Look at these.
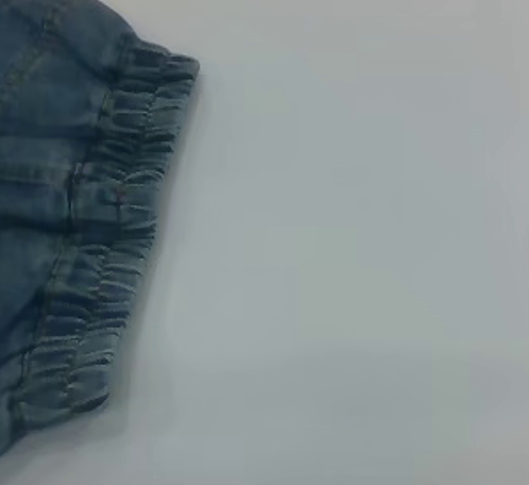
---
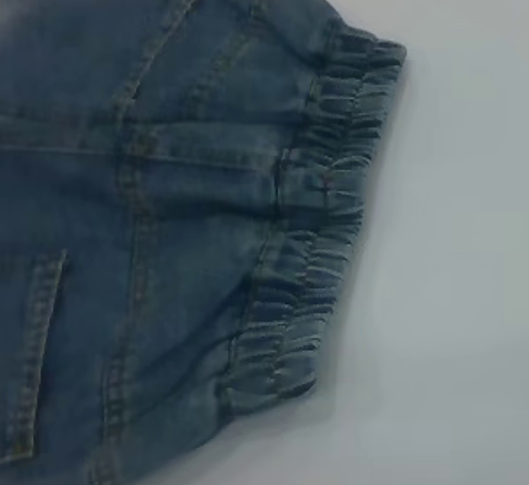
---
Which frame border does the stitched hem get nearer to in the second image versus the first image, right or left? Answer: right
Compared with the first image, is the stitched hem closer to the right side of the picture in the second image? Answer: yes
